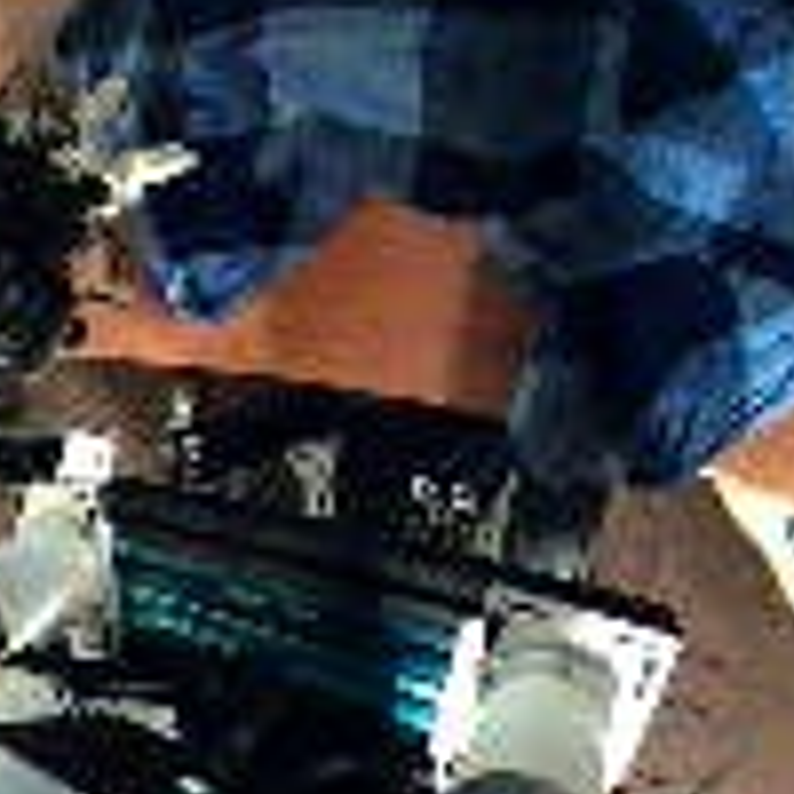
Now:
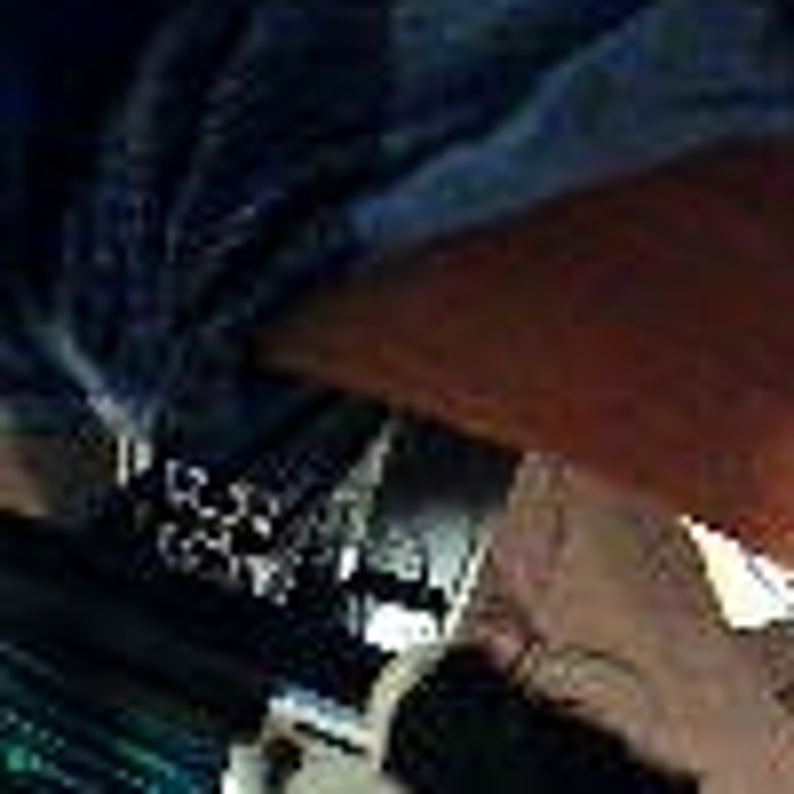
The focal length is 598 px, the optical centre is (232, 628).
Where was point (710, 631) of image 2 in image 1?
[780, 625]
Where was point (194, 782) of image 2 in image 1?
[426, 664]
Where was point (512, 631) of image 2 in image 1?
hidden
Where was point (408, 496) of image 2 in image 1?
[526, 519]
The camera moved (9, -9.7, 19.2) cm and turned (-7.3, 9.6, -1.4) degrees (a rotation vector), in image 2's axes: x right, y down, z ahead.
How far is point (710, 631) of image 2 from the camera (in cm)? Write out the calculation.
Same point in image 1: (780, 625)
Lens distortion: too large to triangulate
Depth ≈ 72.6 cm
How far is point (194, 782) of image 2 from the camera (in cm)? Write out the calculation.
Same point in image 1: (426, 664)
Lens distortion: small
Corrected for the turn = (426, 664) rotated by (7.3, -9.6, 1.4) degrees = (320, 591)
Parallax in y = 591 - 782 = -191 px
Pixels from centre = 591 - 628 = -37 px
Depth = (focal length × move down - pixels from centre × move ahead) / parallax = (598 × (-9.7) - (-37) × 19.2) / (-191) = (-5800.6 - (-710.4)) / (-191) = -5090.2 / (-191) = 26.7 cm
